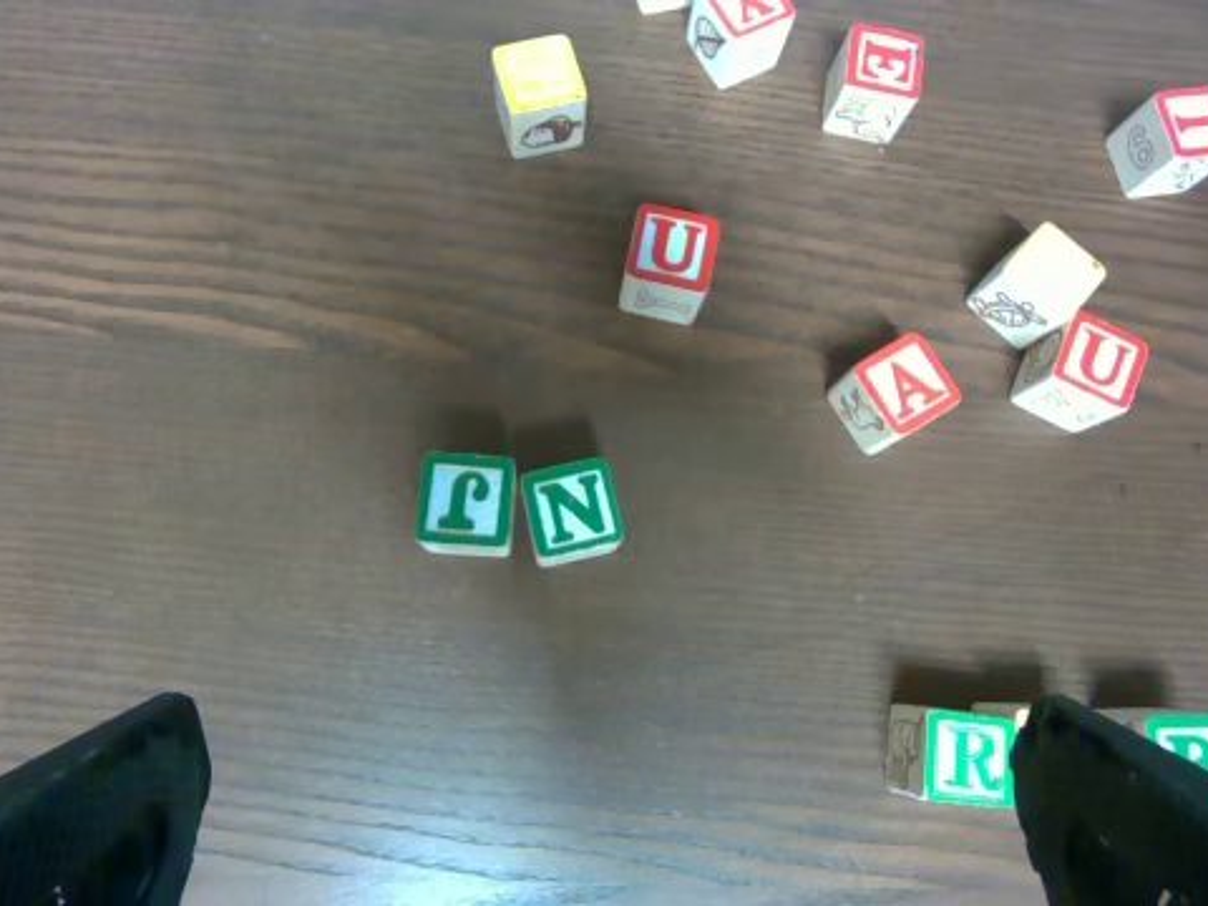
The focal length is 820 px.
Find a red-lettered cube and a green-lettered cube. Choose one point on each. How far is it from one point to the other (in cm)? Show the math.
Red-lettered cube: at (894, 391), depth ≈ 28.7 cm
Green-lettered cube: at (464, 494), depth ≈ 26.7 cm
Gap across the image ≈ 15.2 cm
Depth gap = 28.7 − 26.7 = 2.0 cm
Straight-line distance = √(gap across the image² + depth gap²) = √(15.2² + 2.0²) = 15.3 cm
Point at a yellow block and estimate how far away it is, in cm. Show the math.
Pixel: (537, 66)
Opposite edges: (501, 82), (577, 65)
Apparent size = √((577 − 501)² + (82 − 65)²) = 78 px
Physical size ≈ 2.9 cm
Distance = focal length × physical size / apparent size = 820 × 2.9 / 78 = 30.5 cm
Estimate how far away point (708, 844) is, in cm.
27.7
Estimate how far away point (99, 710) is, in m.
0.27
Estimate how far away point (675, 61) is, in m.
0.35
